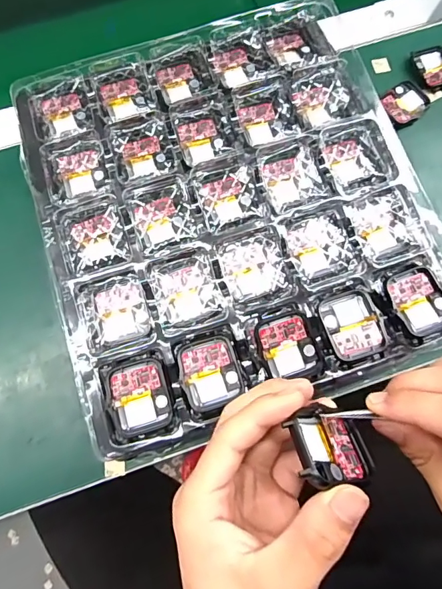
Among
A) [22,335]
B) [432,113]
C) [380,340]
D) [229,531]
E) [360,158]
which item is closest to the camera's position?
[229,531]

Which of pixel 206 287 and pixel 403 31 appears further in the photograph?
pixel 403 31

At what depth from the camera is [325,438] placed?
0.227 meters

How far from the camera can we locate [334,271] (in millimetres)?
300

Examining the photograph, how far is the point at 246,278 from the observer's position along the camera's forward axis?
0.977ft

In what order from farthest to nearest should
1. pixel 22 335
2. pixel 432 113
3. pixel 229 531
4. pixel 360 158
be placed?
pixel 432 113 → pixel 22 335 → pixel 360 158 → pixel 229 531

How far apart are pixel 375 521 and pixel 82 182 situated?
1.365 ft

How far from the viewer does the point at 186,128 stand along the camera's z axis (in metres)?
0.317

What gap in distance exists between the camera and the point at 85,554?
524 millimetres

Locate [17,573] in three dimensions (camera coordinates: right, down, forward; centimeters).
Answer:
(-43.5, 57.7, 95.3)

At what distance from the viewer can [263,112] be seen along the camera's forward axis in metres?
0.324

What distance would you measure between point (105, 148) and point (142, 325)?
0.135m

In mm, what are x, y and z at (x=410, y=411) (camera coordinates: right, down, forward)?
(91, 54, 220)

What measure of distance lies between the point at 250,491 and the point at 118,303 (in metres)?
0.140

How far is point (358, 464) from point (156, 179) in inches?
8.50

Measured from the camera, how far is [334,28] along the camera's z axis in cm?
42.7

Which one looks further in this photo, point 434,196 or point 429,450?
point 434,196

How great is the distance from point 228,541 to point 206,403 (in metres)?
0.078

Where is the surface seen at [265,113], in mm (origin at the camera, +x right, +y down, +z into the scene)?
(35, -147, 324)

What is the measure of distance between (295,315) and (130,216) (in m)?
0.133

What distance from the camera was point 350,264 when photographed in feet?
0.987

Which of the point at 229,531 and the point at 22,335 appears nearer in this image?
the point at 229,531

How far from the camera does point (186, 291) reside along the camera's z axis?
0.962 ft
